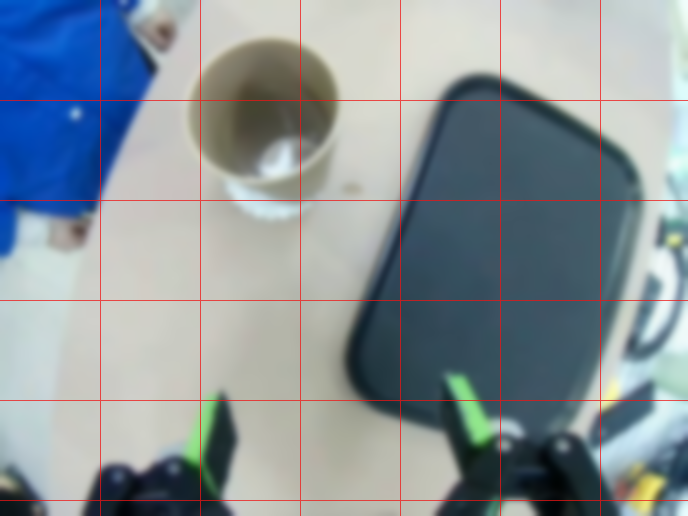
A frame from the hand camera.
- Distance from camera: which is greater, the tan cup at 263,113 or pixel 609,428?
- Of the tan cup at 263,113 and pixel 609,428, the one farther from the camera is pixel 609,428.
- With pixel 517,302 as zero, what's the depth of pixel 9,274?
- The difference in camera distance, pixel 9,274 minus pixel 517,302, is 33.8 in.
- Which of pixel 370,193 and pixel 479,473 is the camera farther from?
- Of the two, pixel 370,193 and pixel 479,473, the farther is pixel 370,193.
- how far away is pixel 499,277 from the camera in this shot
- The estimated depth of pixel 499,277 from the camera is 13.7 in.
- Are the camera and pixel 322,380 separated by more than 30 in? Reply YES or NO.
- NO
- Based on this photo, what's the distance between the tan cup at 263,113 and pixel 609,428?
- The segment joining the tan cup at 263,113 and pixel 609,428 has a length of 26.4 in.
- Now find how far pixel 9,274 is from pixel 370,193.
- The segment joining pixel 370,193 and pixel 9,274 has a length of 65.3 in.
